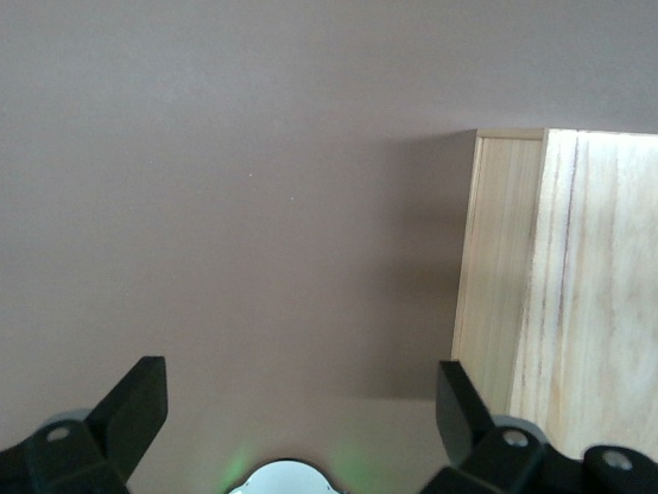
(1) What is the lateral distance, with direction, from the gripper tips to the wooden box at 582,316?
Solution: Right 26.2cm
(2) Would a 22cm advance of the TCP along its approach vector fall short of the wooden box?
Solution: Yes
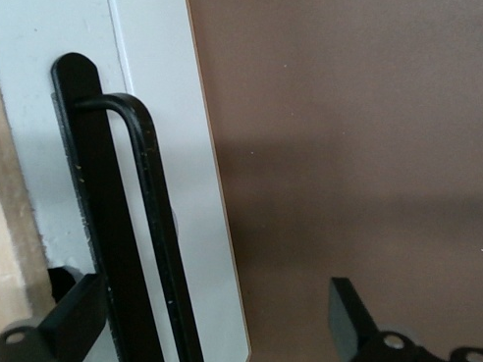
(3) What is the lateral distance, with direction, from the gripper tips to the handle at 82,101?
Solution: Left 6.1cm
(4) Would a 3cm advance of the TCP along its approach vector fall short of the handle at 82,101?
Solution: No
